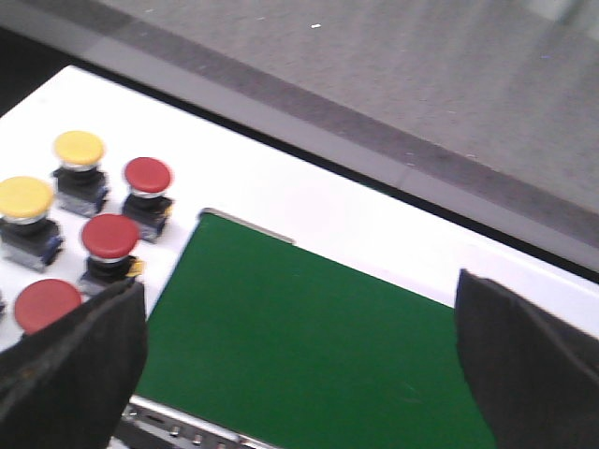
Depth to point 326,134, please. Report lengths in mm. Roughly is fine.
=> 523
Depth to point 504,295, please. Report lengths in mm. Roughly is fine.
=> 88
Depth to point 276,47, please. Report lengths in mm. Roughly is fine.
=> 518
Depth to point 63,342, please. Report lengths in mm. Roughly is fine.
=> 69
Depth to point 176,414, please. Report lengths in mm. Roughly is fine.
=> 266
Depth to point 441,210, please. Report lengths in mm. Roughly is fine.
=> 563
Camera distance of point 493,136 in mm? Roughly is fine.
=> 536
